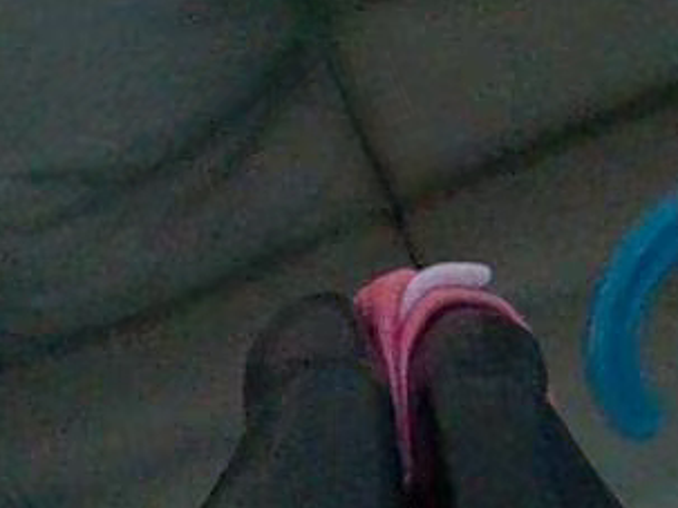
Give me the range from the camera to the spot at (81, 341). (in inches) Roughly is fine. About 36 in.
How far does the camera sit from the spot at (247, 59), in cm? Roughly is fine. About 94 cm.
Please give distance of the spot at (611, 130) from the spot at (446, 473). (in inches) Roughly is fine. About 34 in.
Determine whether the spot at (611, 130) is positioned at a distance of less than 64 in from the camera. Yes.
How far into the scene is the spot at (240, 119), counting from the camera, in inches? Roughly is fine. About 37 in.
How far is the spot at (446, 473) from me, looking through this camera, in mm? About 67 mm.
